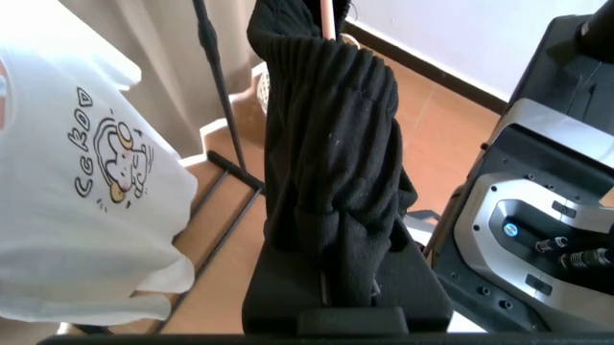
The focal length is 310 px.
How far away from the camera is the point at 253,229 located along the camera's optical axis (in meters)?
1.308

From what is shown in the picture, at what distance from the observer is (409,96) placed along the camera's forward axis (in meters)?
1.632

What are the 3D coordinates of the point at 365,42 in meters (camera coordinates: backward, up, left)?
(-1.696, 0.714, -0.327)

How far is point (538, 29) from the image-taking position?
1217mm

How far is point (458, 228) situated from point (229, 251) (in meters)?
1.037

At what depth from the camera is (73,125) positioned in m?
0.438

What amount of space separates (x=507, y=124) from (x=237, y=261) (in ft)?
3.539

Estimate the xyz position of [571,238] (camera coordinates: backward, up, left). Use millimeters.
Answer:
(-378, -79, -326)

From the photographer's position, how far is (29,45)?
0.392 m

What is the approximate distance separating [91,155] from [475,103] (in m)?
1.712

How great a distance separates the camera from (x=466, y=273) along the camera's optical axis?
14.83 inches

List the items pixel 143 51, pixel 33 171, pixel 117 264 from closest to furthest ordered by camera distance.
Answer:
1. pixel 33 171
2. pixel 117 264
3. pixel 143 51

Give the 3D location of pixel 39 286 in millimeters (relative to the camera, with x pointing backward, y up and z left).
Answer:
(-318, -116, 273)

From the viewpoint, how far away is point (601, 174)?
405mm

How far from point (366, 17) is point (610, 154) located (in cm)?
141.9

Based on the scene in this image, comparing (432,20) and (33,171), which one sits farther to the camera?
(432,20)

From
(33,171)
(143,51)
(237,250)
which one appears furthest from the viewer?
(237,250)

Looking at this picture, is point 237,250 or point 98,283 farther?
point 237,250

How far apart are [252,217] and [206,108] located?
479 mm

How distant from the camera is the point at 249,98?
1506 mm

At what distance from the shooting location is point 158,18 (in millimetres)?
774

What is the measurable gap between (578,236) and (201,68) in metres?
1.061

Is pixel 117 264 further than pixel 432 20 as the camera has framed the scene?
No
